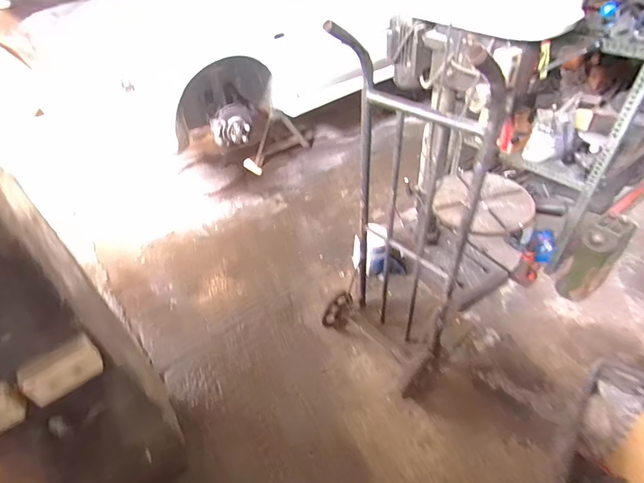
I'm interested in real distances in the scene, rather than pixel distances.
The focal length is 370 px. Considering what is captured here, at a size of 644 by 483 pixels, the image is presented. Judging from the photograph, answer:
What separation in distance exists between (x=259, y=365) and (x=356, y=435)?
1.554 feet

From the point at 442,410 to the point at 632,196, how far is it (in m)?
1.669

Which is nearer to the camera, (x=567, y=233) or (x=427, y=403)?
(x=427, y=403)

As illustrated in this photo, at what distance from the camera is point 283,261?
6.604ft

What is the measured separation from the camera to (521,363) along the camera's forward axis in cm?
150.2

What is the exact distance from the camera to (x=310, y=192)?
97.40 inches

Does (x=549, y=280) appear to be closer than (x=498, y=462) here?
No

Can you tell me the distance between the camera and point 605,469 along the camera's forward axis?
3.398 ft

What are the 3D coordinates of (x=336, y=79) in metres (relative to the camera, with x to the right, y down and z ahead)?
(0.080, -0.916, 2.106)

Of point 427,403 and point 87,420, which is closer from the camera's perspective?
point 87,420

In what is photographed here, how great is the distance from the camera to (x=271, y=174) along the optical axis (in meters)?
2.647

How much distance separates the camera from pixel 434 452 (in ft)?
4.216

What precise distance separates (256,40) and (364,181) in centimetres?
143.6

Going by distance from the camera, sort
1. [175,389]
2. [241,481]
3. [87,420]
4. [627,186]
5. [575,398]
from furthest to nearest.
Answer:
[627,186], [175,389], [241,481], [575,398], [87,420]

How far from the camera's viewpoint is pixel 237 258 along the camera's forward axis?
204.2 cm

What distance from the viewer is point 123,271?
2045 mm

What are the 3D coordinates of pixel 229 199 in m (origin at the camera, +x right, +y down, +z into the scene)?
(-0.612, -0.280, 2.463)

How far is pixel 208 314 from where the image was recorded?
177.6 centimetres

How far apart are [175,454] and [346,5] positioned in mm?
1941

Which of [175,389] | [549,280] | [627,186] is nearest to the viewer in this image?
[175,389]

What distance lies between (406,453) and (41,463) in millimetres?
1062

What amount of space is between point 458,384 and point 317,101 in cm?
173.2

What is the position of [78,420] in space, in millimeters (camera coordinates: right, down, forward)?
(-582, 429, 894)
